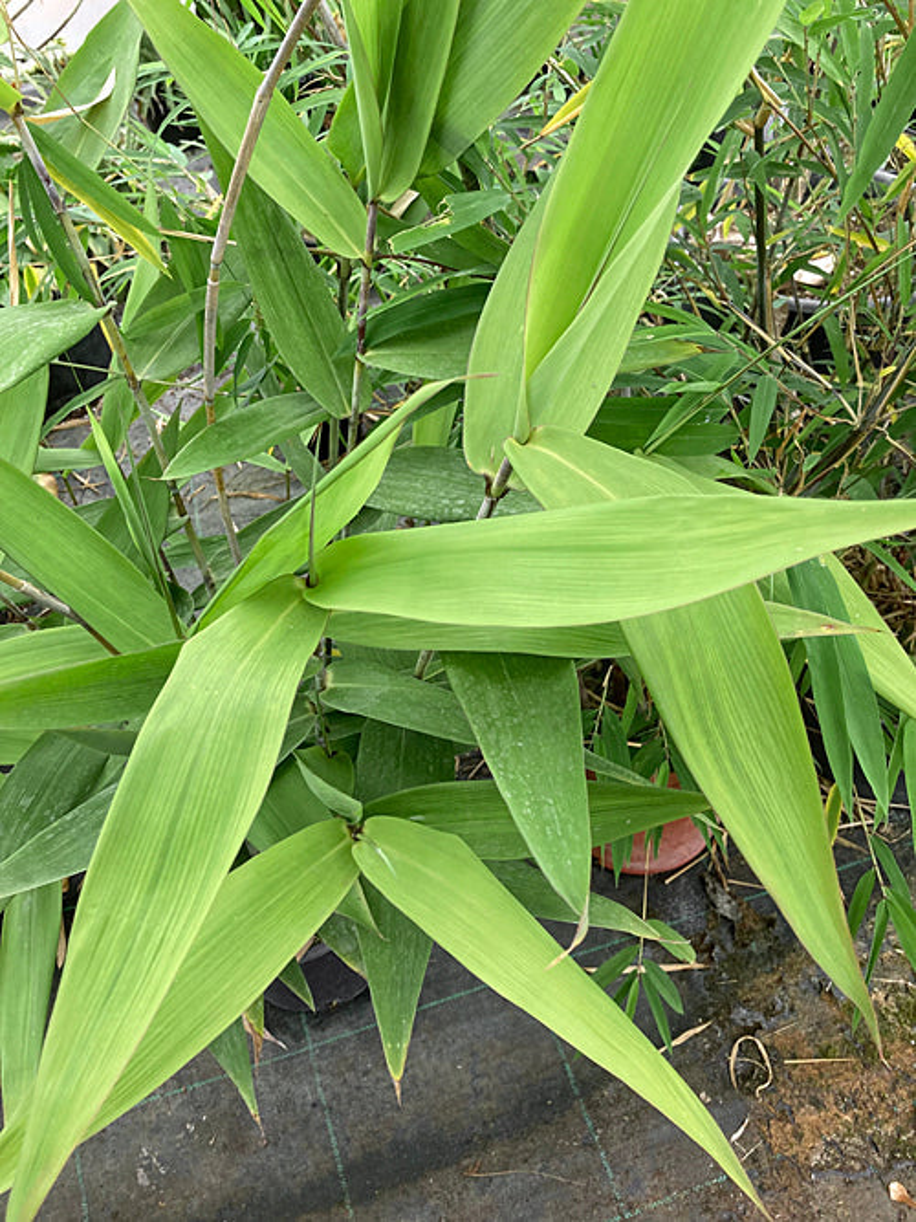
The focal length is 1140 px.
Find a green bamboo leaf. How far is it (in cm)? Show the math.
Position in the image: (728, 709)
Edges: (568, 435), (876, 1034)
Apparent size = √((876 - 568)² + (1034 - 435)²) = 674 px
True size ≈ 27.1 cm
Depth = focal length × true size / apparent size = 1140 × 27.1 / 674 = 45.8 cm
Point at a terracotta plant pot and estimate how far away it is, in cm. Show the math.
Position in the image: (665, 851)
Edges: (605, 869), (700, 832)
Apparent size = √((700 - 605)² + (869 - 832)²) = 102 px
True size ≈ 11.9 cm
Depth = focal length × true size / apparent size = 1140 × 11.9 / 102 = 133.0 cm
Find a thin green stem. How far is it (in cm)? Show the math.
Position in the image: (110, 336)
Edges: (19, 109), (213, 589)
Apparent size = √((213 - 19)² + (589 - 109)²) = 518 px
True size ≈ 30.9 cm
Depth = focal length × true size / apparent size = 1140 × 30.9 / 518 = 68.0 cm
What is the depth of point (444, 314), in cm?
69.8
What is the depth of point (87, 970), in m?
0.42
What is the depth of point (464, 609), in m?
0.46
